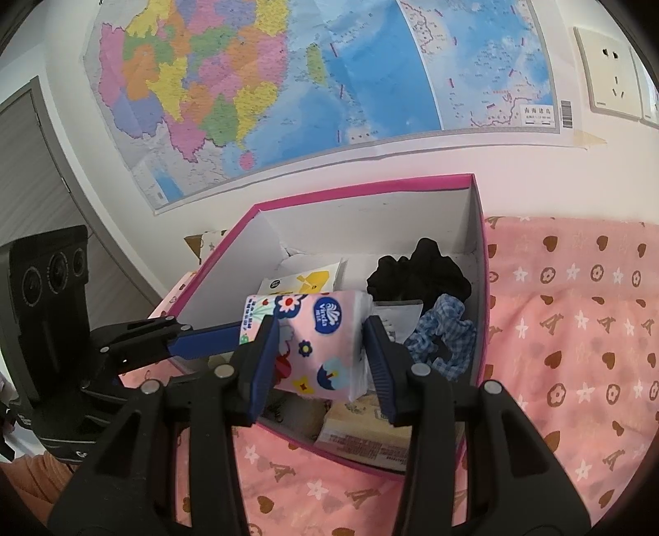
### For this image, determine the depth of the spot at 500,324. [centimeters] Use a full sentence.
In camera coordinates, the spot at 500,324 has a depth of 19.1 centimeters.

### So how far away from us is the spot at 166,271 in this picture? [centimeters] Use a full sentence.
The distance from the camera to the spot at 166,271 is 104.4 centimeters.

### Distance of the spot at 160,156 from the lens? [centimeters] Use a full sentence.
The estimated depth of the spot at 160,156 from the camera is 44.7 centimeters.

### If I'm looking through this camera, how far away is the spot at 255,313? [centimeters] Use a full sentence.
The spot at 255,313 is at a depth of 13.7 centimeters.

